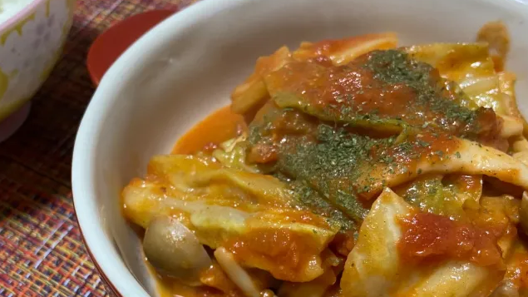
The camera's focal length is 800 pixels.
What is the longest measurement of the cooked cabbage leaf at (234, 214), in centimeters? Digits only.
5.7
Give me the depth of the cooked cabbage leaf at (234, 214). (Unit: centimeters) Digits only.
22.4
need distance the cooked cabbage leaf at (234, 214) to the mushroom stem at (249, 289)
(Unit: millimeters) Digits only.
21
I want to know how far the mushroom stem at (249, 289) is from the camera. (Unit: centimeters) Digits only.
22.1
